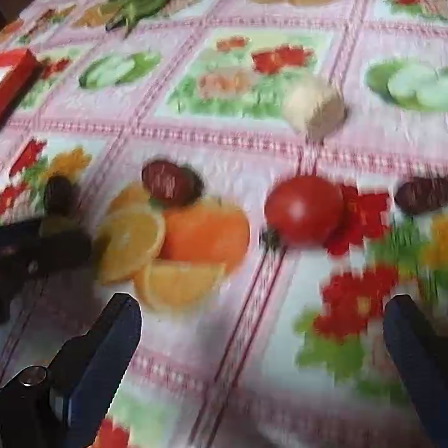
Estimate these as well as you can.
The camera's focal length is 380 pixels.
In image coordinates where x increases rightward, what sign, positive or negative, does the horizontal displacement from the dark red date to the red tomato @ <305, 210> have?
Negative

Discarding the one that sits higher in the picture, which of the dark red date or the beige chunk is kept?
The dark red date

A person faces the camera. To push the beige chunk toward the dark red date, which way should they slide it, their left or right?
Left

